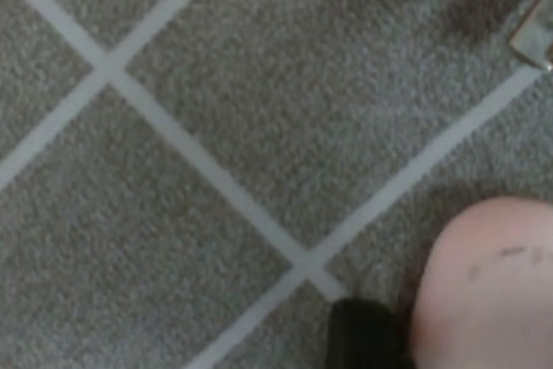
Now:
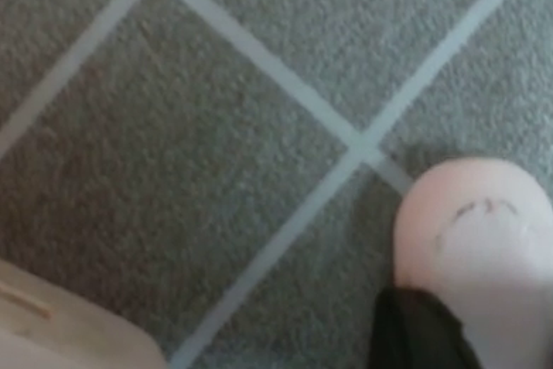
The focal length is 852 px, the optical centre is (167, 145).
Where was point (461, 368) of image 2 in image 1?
on the gripper
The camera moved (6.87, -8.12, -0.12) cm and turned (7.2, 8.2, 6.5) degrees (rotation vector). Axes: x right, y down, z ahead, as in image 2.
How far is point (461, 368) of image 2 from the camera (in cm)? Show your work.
Match in image 1: it moves with the camera, so can't triangulate
Depth ≈ 8.9 cm
